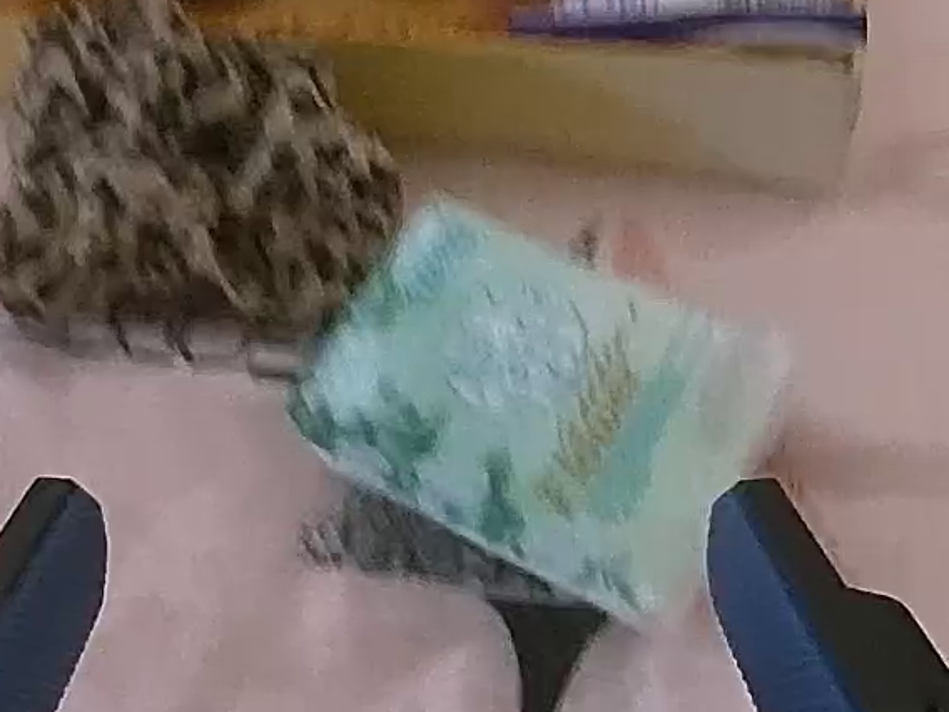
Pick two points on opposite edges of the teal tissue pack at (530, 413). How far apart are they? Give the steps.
True size ≈ 5.2 cm
Opposite edges: (462, 543), (606, 271)
Apparent size = √((606 − 462)² + (543 − 271)²) = 308 px
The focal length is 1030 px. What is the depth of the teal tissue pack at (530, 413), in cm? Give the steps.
Distance from the camera = focal length × true size / apparent size = 1030 × 5.2 / 308 = 17.4 cm
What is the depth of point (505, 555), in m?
0.16
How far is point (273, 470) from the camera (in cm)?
19.8
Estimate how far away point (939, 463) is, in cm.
17.5
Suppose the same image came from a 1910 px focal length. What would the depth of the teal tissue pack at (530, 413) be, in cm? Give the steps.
Distance from the camera = focal length × true size / apparent size = 1910 × 5.2 / 308 = 32.2 cm
